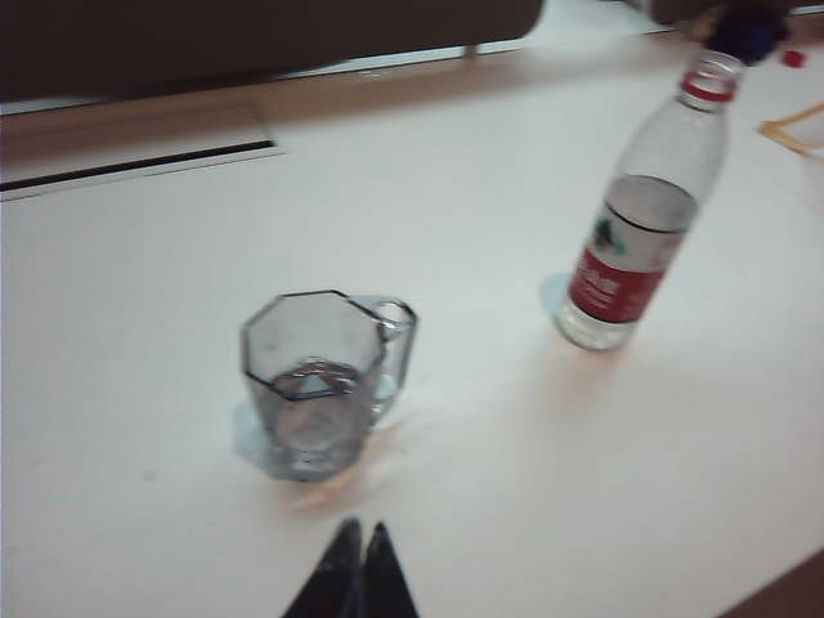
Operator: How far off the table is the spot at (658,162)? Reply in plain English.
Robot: Its height is 16.6 cm.
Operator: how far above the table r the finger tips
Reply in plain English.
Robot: The drop is 26.1 cm.
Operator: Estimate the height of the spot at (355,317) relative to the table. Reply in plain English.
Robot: Its height is 9.3 cm.
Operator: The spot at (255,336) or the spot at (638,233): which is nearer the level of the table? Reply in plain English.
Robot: It's the spot at (255,336).
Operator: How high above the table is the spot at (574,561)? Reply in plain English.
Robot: Its height is 0.0 cm.
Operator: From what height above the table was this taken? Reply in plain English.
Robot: It's 35.7 cm up.
